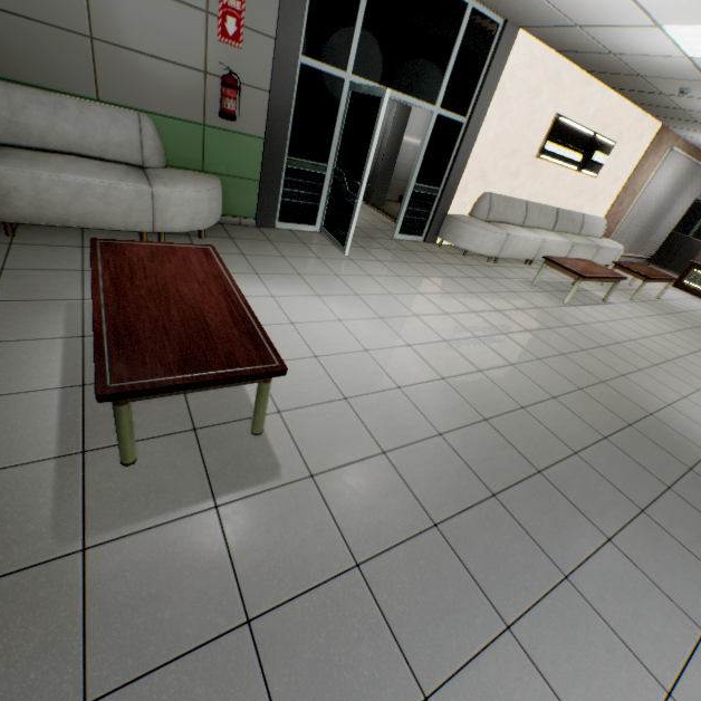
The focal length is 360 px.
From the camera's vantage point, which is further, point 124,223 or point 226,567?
point 124,223

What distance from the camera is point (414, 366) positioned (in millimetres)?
3128

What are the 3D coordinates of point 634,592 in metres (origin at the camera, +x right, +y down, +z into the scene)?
(1.49, 1.27, 1.87)

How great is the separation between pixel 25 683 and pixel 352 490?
4.38ft

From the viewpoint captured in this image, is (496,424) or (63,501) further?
(496,424)

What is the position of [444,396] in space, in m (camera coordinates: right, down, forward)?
(0.76, 0.37, 2.87)

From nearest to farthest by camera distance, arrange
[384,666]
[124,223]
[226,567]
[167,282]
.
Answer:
1. [384,666]
2. [226,567]
3. [167,282]
4. [124,223]

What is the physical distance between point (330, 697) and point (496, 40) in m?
7.36

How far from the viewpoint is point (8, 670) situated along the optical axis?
112cm

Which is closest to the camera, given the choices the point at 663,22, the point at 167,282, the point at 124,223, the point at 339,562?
the point at 339,562

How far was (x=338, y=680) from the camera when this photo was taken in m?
1.29

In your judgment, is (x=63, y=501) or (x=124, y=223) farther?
(x=124, y=223)

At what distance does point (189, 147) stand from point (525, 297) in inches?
201

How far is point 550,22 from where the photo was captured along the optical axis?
4684mm

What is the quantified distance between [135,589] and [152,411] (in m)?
0.94

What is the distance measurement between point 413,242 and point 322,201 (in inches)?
80.0

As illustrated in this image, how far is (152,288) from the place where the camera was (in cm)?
210

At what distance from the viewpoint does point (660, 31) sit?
4007 mm

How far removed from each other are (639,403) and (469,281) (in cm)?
272

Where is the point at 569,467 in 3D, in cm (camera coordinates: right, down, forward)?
(158, 84, 256)

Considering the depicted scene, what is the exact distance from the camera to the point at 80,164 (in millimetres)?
3303

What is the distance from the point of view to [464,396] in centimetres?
295

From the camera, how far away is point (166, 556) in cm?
147
